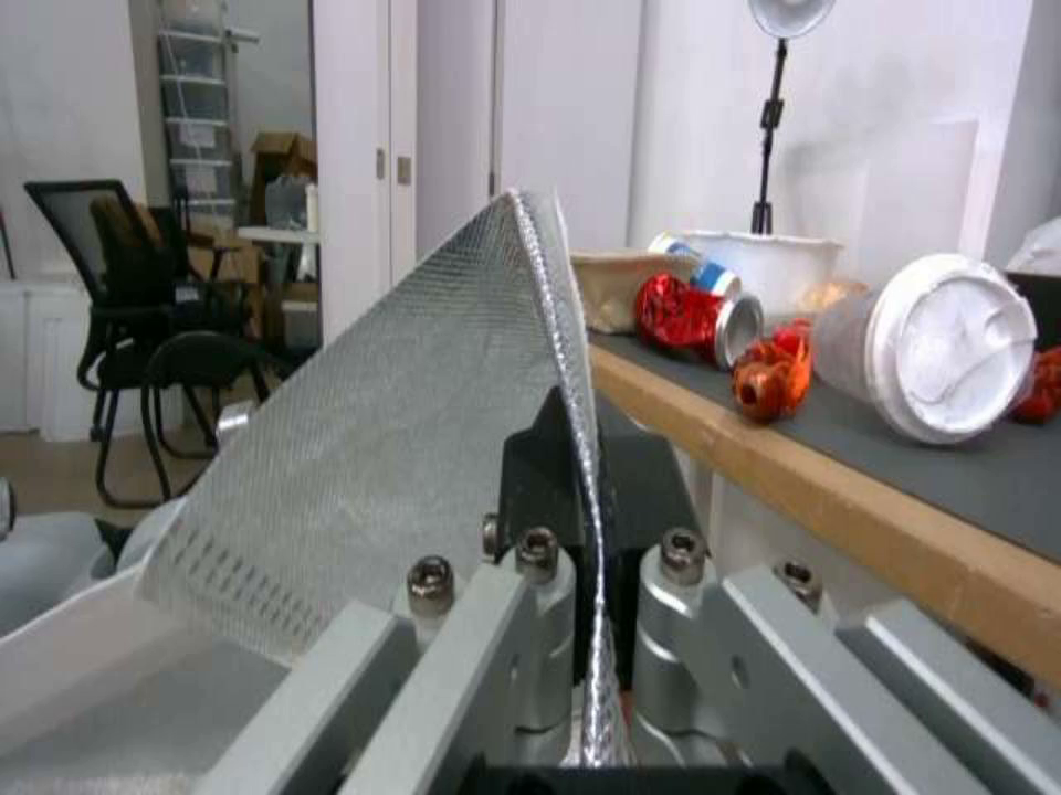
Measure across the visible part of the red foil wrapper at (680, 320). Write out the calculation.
Actual size ≈ 6.5 cm
Edge pixels: (671, 349), (692, 288)
Size in the image = √((692 - 671)² + (349 - 288)²) = 65 px
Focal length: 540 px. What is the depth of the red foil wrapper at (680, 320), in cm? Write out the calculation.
Distance from the camera = focal length × actual size / size in the image = 540 × 6.5 / 65 = 54.0 cm
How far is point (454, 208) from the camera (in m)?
1.30
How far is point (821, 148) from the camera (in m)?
1.00
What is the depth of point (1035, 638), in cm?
18.9
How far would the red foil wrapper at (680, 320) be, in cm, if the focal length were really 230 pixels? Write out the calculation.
Distance from the camera = focal length × actual size / size in the image = 230 × 6.5 / 65 = 23.0 cm
